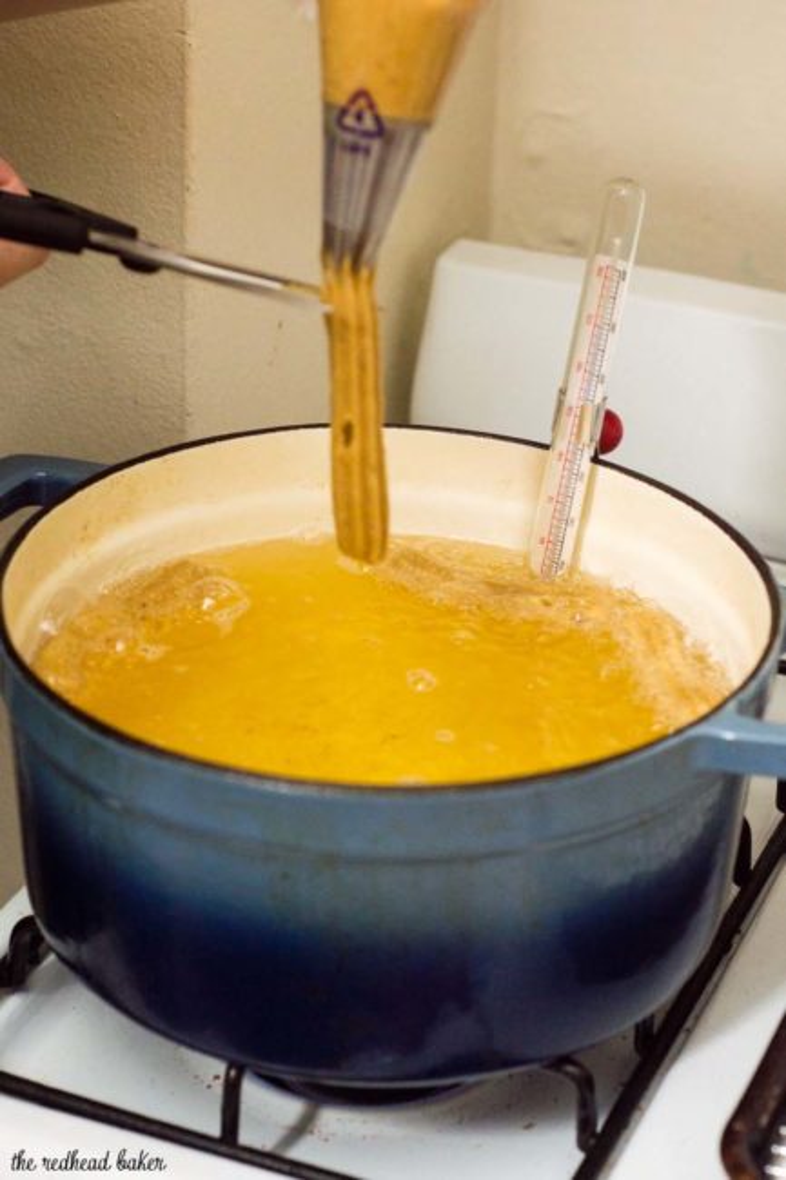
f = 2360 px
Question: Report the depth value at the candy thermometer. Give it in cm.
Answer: 84.8 cm

